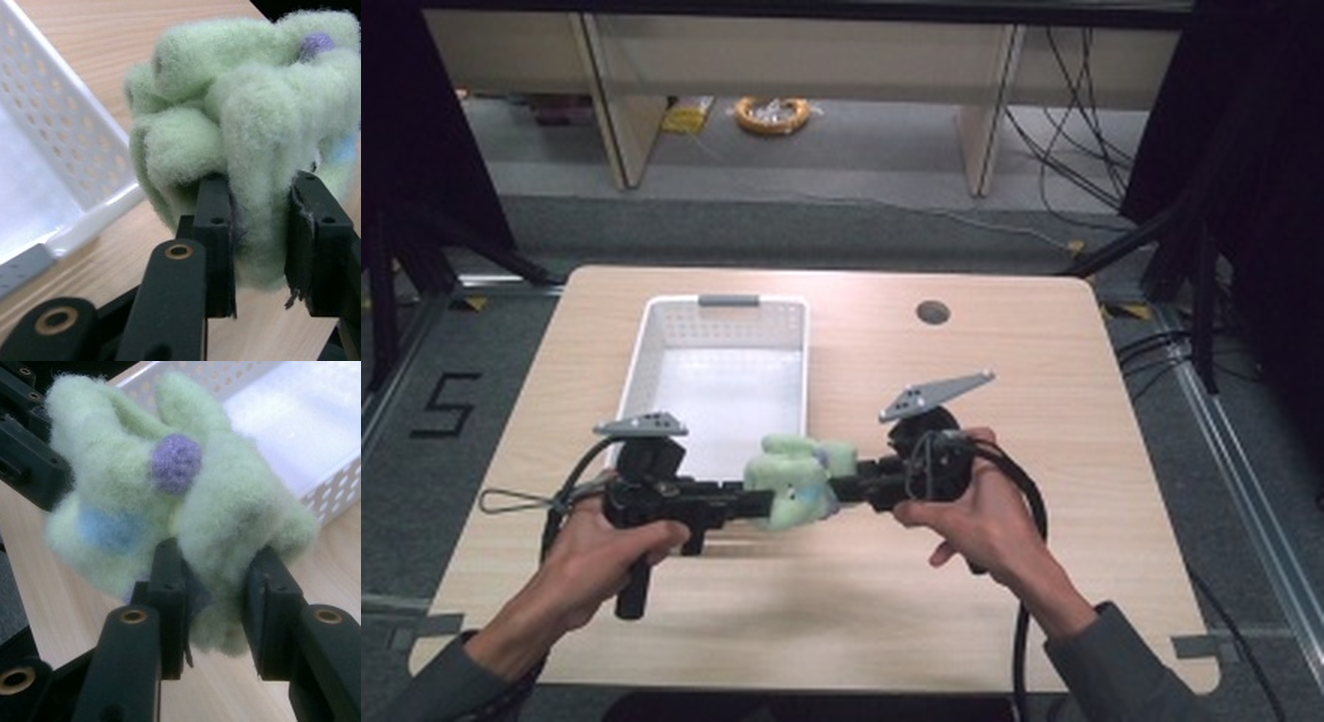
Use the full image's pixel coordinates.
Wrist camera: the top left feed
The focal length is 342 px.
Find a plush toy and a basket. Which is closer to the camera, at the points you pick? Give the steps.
Plush toy: pixel (251, 141), depth ~ 8.3 cm
Basket: pixel (40, 118), depth ~ 21.9 cm
Compare the depths: 8.3 < 21.9
Closer: plush toy
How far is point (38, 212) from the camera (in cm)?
22.0
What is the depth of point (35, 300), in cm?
19.4
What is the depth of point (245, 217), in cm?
9.0
